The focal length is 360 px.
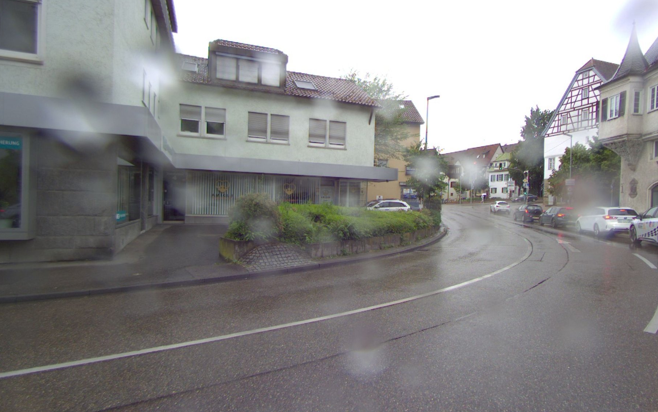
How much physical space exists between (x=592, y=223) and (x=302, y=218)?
1591cm

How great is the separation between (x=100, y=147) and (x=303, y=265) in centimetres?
559

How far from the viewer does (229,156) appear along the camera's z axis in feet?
57.8

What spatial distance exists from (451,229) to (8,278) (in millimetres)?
18491

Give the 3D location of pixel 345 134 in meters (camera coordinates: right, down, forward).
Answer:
(0.96, -3.91, 20.43)

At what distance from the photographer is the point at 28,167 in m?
8.20

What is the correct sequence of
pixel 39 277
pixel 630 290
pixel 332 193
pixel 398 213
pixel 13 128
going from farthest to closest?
pixel 332 193 > pixel 398 213 > pixel 13 128 > pixel 39 277 > pixel 630 290

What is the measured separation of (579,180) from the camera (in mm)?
40110

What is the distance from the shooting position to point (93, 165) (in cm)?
871

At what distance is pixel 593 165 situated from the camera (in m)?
33.6

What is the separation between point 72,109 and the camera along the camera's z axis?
8089mm

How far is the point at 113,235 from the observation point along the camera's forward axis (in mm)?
9410

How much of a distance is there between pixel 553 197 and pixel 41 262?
190 feet

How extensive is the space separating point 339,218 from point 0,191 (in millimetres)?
11554

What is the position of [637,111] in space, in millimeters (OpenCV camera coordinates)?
(19296, -5643, 21918)

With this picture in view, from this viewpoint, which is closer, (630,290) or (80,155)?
(630,290)

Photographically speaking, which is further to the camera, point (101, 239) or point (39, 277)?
point (101, 239)

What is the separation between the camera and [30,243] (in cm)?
840

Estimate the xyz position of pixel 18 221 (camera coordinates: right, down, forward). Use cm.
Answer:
(-673, 33, 800)

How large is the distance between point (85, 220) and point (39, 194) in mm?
1057

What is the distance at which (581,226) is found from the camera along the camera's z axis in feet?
63.9

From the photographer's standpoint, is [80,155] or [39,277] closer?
[39,277]

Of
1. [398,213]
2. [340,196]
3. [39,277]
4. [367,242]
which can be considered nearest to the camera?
[39,277]
